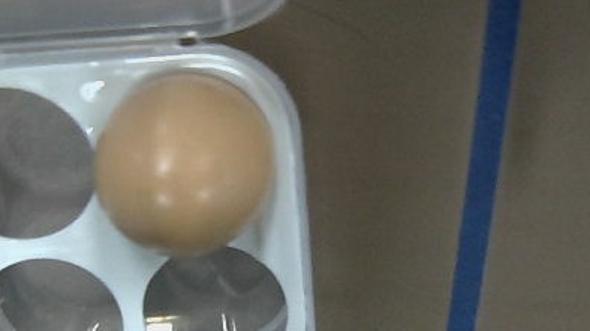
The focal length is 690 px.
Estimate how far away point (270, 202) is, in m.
0.20
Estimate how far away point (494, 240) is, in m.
0.23
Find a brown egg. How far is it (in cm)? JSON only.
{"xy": [186, 152], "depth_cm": 15.8}
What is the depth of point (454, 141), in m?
0.22
